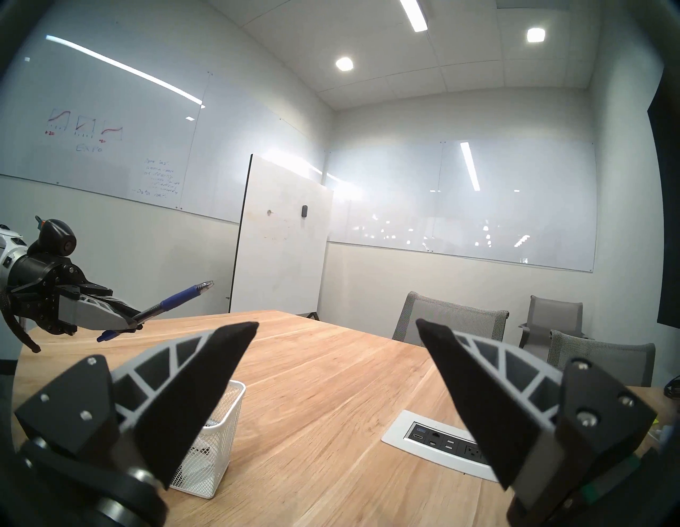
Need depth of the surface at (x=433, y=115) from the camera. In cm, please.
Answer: 270.1 cm
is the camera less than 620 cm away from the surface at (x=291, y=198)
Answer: yes
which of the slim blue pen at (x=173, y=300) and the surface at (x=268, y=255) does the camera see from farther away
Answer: the surface at (x=268, y=255)
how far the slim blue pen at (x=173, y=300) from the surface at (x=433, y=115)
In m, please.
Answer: 3.194 m
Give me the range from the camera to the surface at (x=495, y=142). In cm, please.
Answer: 234.5 cm
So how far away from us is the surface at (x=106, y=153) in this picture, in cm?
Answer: 144.8 cm
